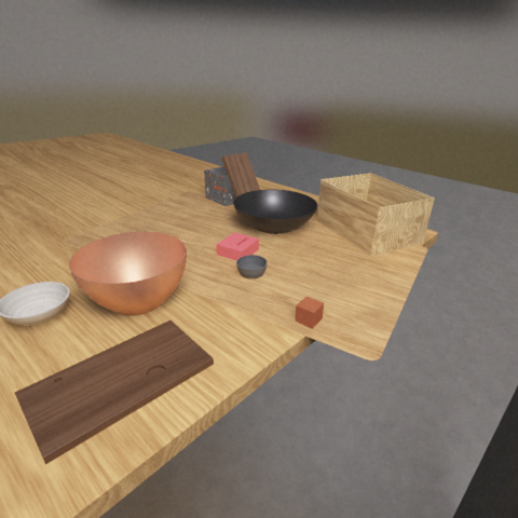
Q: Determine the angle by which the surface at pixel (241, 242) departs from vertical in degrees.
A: 88 degrees
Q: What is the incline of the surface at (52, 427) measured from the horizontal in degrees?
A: 0 degrees
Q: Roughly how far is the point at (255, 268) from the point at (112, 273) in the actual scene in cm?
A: 23.6 centimetres
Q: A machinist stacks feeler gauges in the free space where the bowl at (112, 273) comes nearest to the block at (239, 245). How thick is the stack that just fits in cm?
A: 11.6 centimetres
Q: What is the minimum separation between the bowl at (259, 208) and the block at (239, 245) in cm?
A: 3.8 centimetres
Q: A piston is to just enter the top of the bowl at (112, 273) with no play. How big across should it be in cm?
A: 15.6 centimetres
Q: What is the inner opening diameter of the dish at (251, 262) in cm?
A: 5.1 centimetres
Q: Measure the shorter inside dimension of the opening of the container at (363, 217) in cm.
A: 14.4 centimetres
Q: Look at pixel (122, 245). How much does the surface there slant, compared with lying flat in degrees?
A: 76 degrees
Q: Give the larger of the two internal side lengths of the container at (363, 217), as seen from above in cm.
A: 19.2 centimetres
